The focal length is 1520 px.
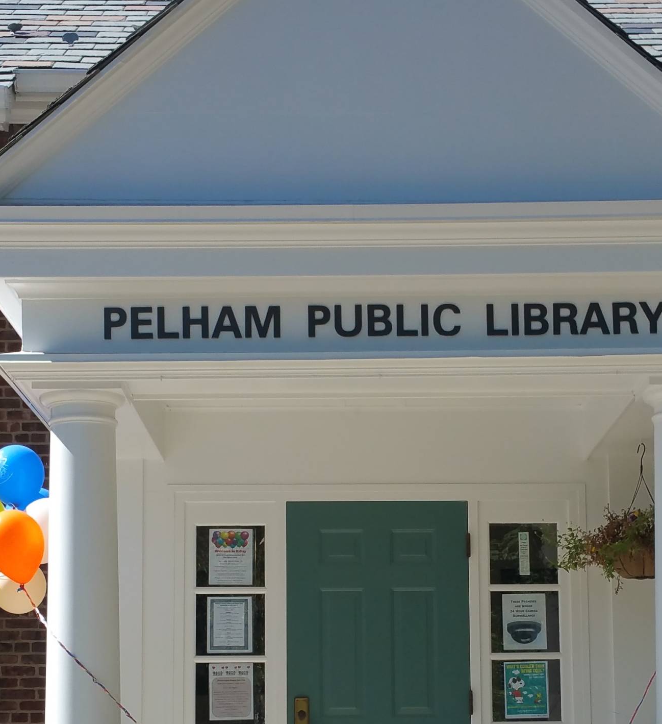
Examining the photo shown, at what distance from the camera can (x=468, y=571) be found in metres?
8.76

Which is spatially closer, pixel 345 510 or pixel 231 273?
pixel 231 273

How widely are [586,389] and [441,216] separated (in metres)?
1.20

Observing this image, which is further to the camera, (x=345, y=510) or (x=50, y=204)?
(x=345, y=510)

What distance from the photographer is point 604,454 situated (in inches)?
342

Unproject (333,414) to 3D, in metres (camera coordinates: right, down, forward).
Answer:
(0.02, 0.31, 8.76)

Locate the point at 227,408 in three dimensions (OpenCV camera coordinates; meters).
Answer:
(-0.55, 0.25, 8.14)

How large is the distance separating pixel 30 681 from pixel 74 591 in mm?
2565

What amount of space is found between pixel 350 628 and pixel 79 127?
11.4 ft

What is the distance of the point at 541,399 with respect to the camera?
8.08 m

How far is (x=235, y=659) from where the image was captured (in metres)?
8.64

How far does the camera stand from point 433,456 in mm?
8792

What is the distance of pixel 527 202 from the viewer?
658 cm

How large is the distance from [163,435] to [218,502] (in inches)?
20.4

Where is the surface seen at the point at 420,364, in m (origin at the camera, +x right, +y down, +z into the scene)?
(0.39, 0.01, 6.60)

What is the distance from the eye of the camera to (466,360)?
6.59 meters

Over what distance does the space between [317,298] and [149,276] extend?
74 cm

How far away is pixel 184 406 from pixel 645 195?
2.90 meters

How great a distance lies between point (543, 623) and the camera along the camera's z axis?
28.7 feet

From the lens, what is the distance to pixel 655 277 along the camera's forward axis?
6662 millimetres

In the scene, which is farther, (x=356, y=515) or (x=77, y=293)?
(x=356, y=515)
